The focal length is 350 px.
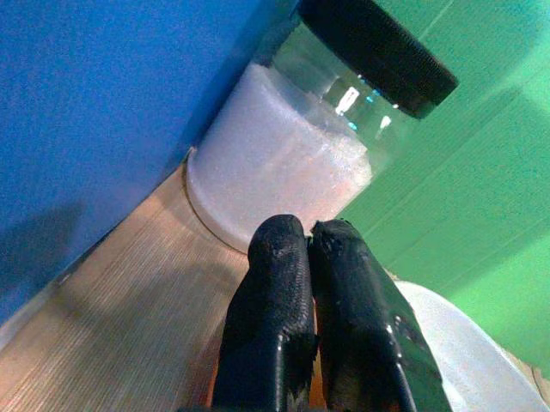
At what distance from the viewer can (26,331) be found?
0.482ft

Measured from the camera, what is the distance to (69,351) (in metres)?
0.151

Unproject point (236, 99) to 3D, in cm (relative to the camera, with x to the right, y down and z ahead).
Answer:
(-2.5, -6.6, 21.3)

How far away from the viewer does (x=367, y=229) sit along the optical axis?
13.06 inches

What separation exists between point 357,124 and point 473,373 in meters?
0.173

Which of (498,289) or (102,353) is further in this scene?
(498,289)

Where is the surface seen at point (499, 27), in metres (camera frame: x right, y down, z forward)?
(0.147, -0.120, 0.231)

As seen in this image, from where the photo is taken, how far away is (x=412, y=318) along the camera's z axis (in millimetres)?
68

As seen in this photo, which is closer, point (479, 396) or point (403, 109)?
point (403, 109)

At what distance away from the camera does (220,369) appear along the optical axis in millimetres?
60

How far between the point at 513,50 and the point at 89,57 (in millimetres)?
266

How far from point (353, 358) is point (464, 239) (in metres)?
0.308

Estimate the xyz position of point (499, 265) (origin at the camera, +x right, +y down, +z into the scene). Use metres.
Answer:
(0.212, 0.056, 0.334)

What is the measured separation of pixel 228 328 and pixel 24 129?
65 mm

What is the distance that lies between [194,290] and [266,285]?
15.4cm

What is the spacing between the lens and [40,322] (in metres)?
0.152

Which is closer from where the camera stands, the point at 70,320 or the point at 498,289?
the point at 70,320

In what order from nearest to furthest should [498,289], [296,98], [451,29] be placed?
[296,98]
[451,29]
[498,289]

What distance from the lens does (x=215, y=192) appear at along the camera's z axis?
0.740 ft

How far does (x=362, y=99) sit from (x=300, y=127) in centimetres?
3.5

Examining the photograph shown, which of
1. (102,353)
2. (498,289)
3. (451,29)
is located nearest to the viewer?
(102,353)

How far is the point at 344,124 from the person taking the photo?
189 mm

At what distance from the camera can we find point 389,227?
327 mm
